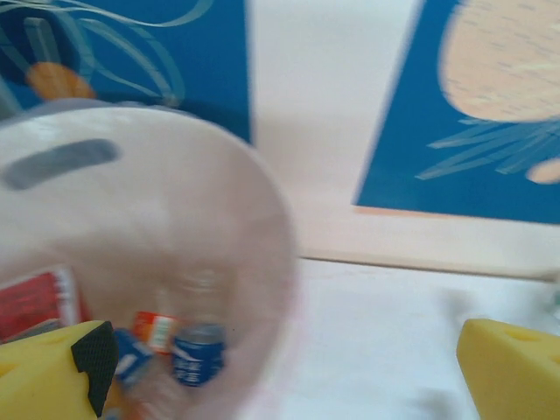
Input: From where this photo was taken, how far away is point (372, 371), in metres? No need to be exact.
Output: 0.43 metres from the camera.
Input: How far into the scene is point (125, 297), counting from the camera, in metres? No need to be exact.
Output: It's roughly 0.39 metres from the lens.
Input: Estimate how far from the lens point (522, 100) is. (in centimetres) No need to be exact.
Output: The depth is 29 centimetres.
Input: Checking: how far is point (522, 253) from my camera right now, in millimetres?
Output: 478 millimetres, roughly.
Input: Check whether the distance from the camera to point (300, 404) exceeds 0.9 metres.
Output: No.
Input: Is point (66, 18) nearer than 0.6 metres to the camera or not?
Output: Yes.
